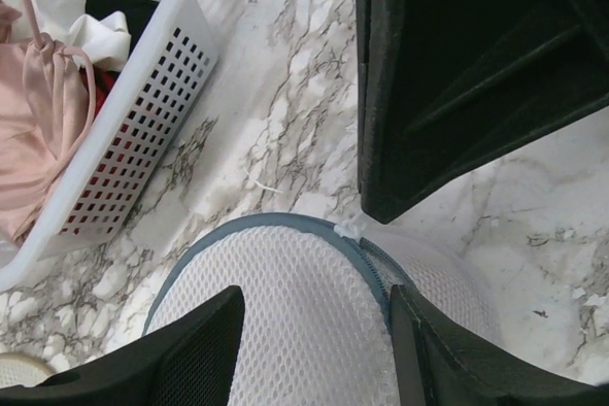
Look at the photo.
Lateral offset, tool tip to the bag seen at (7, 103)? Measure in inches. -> Left: 8.7 inches.
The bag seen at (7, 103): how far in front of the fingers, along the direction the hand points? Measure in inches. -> 7.4 inches.
